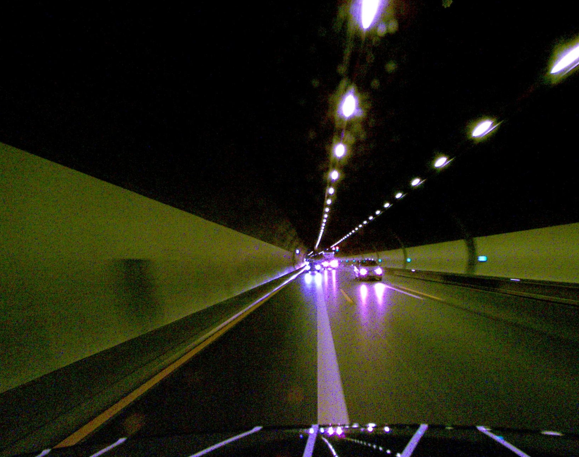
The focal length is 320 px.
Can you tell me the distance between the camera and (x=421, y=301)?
12.2 meters

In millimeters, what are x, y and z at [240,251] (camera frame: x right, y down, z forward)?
(-2424, 1252, 16585)

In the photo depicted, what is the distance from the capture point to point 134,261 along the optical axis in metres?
7.29

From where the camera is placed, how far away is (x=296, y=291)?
17436 millimetres

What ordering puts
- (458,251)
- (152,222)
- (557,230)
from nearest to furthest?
1. (152,222)
2. (557,230)
3. (458,251)

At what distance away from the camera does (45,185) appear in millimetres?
5030

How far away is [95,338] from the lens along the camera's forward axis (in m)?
5.57

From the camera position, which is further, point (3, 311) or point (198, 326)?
point (198, 326)

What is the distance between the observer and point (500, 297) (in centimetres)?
1196

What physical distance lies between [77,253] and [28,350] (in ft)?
5.72

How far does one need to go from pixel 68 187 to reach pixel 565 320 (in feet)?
37.1

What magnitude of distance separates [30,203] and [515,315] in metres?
10.9

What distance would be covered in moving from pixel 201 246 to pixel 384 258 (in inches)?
2083

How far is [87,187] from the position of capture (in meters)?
5.80

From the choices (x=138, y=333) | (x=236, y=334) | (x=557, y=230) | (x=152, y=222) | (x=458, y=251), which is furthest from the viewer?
(x=458, y=251)

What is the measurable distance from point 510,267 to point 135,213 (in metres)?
22.2

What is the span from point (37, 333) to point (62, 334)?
1.37ft

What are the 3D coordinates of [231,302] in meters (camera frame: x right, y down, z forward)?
(-2.21, 2.95, 12.60)

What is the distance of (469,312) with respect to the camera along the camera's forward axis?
30.3 feet

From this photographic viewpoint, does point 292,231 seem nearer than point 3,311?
No

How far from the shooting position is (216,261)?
1280 centimetres

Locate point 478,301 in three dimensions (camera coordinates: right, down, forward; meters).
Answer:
(7.18, 2.76, 11.38)

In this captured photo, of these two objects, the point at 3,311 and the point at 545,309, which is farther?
the point at 545,309
